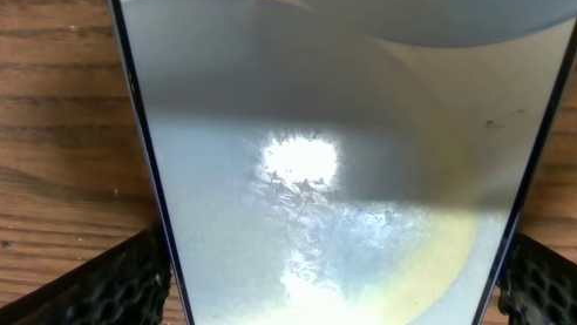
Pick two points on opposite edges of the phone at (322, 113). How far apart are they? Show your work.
Actual size ≈ 7.6 cm
Edges: (135, 113), (555, 113)
Size in the image = 555 - 135 = 420 px
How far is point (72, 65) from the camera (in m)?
0.074
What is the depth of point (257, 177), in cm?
7.6
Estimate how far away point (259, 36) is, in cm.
6.2
